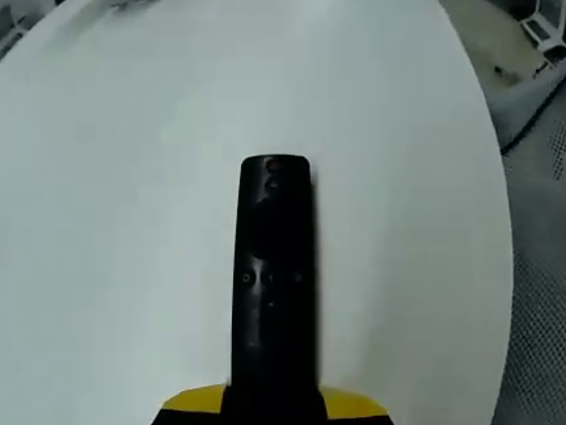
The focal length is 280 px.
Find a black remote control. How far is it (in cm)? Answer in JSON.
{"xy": [273, 391], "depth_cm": 10.3}
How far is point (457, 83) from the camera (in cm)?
18.1
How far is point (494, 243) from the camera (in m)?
0.138
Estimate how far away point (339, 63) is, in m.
0.186
